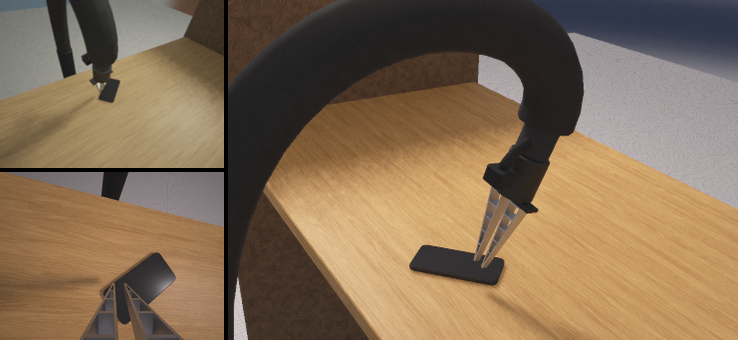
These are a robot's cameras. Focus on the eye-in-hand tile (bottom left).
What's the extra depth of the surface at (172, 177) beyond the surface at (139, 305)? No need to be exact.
I'd say 1.52 m.
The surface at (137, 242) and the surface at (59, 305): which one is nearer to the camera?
The nearer one is the surface at (59, 305).
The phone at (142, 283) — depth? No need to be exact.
It's about 0.19 m away.
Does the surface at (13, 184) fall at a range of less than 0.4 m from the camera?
Yes.
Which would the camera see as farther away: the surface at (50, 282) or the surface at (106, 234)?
The surface at (106, 234), by depth.
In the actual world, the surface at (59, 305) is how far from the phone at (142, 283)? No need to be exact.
About 0.15 m.
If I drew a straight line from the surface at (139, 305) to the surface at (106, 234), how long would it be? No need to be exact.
Around 0.14 m.
